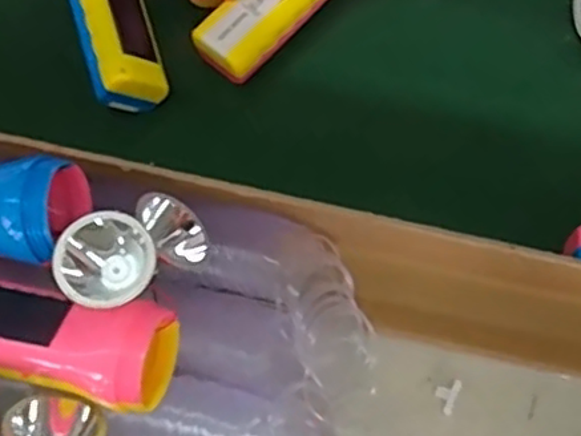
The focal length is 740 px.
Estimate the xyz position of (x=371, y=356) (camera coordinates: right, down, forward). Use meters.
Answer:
(0.045, 0.077, 0.406)

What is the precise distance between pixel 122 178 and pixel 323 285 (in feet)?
0.411

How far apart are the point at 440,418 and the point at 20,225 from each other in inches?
9.25

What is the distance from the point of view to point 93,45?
0.469 metres

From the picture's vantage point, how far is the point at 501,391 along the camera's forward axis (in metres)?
0.399

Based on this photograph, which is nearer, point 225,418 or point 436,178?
point 225,418

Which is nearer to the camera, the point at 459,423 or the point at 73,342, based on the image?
the point at 73,342

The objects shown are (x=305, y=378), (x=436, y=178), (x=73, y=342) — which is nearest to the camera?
(x=73, y=342)

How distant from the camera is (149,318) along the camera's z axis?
348 millimetres

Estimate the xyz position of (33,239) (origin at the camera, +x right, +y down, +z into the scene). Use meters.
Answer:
(-0.121, 0.011, 0.365)

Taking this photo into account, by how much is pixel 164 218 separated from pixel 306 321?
91 mm

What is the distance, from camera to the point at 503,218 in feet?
1.611

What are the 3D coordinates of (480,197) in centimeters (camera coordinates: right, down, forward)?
(12.9, -1.4, 49.5)

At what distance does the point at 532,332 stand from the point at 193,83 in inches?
11.25

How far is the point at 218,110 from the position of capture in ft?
1.711

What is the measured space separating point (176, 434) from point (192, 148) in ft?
0.703

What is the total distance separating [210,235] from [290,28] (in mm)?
166

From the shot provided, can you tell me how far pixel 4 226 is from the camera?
1.205ft

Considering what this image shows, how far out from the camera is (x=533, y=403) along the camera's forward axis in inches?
15.65

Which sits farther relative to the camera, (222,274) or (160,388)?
(222,274)

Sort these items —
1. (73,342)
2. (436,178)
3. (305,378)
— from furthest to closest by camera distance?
(436,178)
(305,378)
(73,342)

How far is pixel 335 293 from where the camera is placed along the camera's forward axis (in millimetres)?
403

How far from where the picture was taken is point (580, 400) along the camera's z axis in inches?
15.59
